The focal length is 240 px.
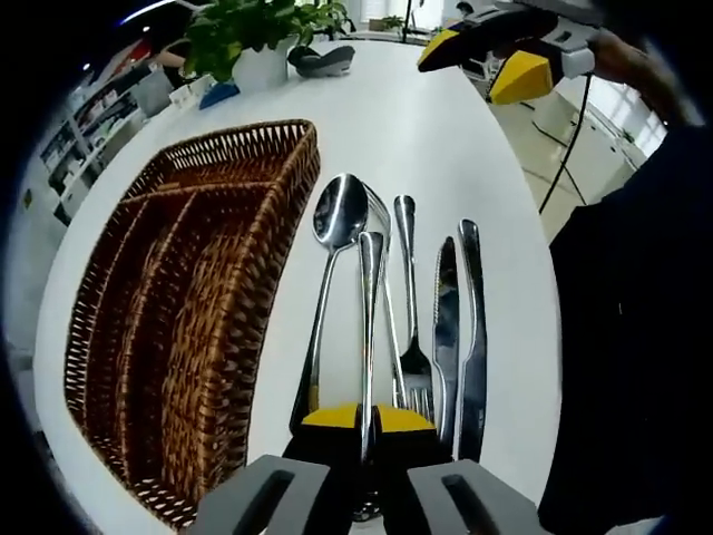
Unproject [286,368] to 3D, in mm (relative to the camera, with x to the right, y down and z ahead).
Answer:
(-55, 53, 142)

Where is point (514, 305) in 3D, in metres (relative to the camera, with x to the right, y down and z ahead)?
(0.119, 0.015, 0.167)

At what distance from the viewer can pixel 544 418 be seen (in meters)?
0.128

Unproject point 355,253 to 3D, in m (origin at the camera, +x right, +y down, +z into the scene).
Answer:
(-0.011, -0.026, 0.178)

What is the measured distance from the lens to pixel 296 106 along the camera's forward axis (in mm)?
294

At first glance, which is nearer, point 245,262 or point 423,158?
point 245,262

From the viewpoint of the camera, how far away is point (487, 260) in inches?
7.19

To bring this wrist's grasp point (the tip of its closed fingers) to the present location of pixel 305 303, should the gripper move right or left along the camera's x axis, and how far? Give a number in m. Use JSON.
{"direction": "left", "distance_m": 0.042}

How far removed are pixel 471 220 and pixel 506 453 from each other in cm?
20.2

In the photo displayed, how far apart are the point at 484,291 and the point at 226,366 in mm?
184

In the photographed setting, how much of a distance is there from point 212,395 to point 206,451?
3.3 cm

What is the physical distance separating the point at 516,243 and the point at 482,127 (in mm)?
252

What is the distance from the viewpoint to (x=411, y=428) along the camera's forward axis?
76 mm

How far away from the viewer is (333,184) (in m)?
0.173

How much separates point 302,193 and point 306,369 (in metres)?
0.141

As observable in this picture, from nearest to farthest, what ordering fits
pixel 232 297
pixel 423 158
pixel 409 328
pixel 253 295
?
pixel 232 297 → pixel 253 295 → pixel 409 328 → pixel 423 158

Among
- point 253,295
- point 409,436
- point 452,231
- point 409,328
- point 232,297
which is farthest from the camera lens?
point 452,231

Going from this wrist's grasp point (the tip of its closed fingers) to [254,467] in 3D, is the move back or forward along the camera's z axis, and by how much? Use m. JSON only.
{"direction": "back", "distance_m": 0.077}

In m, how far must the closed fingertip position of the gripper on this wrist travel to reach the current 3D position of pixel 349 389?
0.023

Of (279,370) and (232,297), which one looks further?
(279,370)

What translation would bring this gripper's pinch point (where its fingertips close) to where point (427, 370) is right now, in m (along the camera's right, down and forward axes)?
(0.041, 0.004, 0.021)

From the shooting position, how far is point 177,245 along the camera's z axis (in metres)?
0.136

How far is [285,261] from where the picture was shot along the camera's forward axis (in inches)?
6.81

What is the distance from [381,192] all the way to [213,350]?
187mm

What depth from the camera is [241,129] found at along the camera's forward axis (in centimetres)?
18.0

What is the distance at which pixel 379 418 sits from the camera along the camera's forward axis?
88 mm

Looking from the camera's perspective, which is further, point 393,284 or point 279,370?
point 393,284
